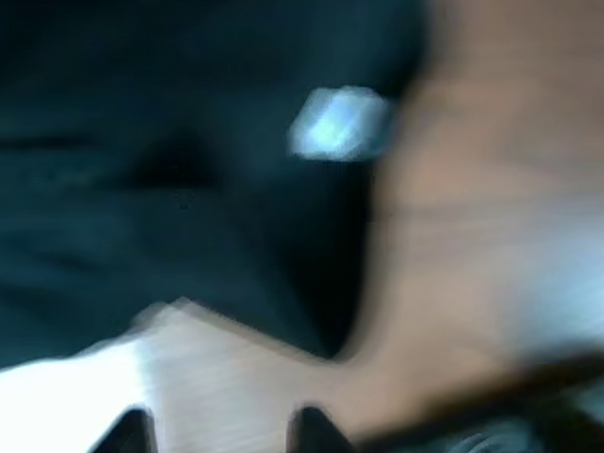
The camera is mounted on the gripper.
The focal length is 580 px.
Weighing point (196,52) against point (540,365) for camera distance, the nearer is point (196,52).
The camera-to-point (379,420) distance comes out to 39 centimetres.
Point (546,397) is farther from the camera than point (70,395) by 15 centimetres.
